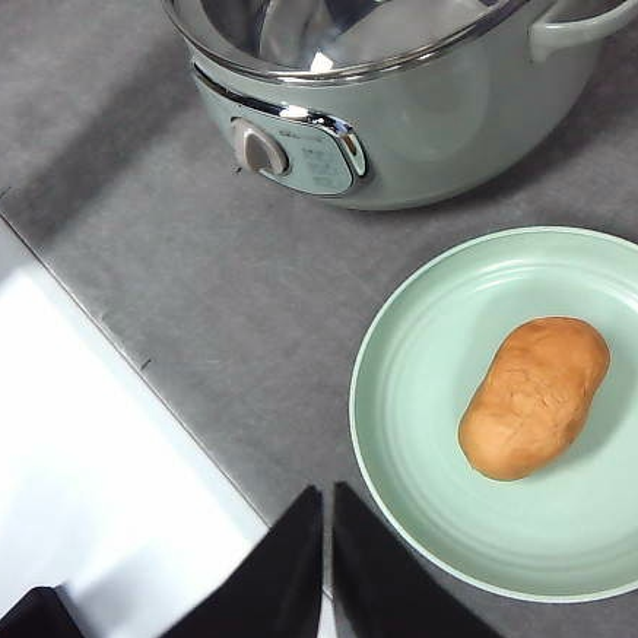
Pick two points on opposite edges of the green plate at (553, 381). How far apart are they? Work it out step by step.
Real size ≈ 19.8 cm
Endpoints: (553, 228), (553, 600)
Apparent size = 600 - 228 = 372 px
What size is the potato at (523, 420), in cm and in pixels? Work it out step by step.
Real size ≈ 8.8 cm
Endpoints: (493, 477), (577, 320)
Apparent size = √((577 - 493)² + (477 - 320)²) = 178 px
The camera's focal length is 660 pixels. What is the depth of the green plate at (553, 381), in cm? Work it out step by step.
Depth = focal length × real size / apparent size = 660 × 19.8 / 372 = 35.1 cm
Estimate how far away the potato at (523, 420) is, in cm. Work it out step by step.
Depth = focal length × real size / apparent size = 660 × 8.8 / 178 = 32.6 cm
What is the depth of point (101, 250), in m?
0.500
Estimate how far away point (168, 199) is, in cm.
49.8
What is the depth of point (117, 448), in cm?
43.7
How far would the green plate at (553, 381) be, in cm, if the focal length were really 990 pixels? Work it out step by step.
Depth = focal length × real size / apparent size = 990 × 19.8 / 372 = 52.7 cm
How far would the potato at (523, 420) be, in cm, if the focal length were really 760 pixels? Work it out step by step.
Depth = focal length × real size / apparent size = 760 × 8.8 / 178 = 37.6 cm
